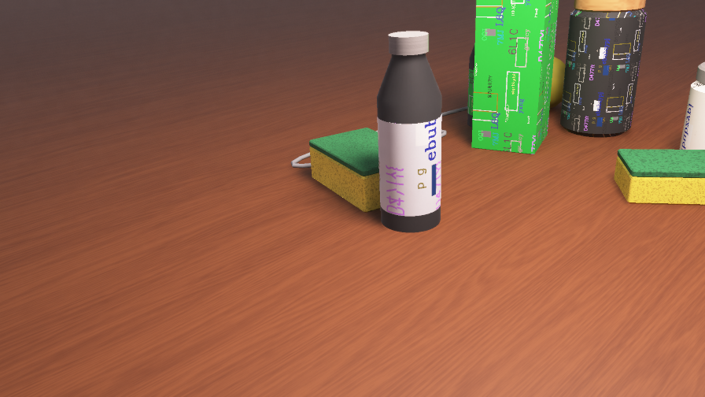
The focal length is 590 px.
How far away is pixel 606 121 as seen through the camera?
2.183ft

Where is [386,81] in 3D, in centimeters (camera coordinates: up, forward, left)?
(8.9, 45.2, -2.6)

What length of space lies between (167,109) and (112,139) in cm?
14.1

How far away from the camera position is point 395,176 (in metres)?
0.47

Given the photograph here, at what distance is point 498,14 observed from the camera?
0.60 m

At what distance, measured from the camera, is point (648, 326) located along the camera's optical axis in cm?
35.8

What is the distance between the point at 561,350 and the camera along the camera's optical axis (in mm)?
341

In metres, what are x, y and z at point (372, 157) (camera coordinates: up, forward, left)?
(0.037, 0.536, -0.018)

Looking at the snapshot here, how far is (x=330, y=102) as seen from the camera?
2.919ft

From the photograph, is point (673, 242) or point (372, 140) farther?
point (372, 140)

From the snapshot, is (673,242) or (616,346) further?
(673,242)

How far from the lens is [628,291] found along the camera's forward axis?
1.287ft

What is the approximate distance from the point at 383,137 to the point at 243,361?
0.21 metres

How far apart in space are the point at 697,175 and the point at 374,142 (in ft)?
0.91

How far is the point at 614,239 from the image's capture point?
45.8 centimetres

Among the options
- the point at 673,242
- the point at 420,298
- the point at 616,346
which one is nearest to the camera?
the point at 616,346

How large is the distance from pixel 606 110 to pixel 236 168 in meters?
0.41
